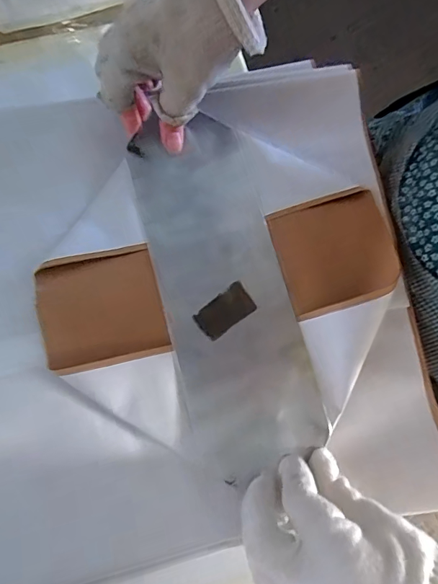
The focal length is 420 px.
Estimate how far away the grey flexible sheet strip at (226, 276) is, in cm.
33.0
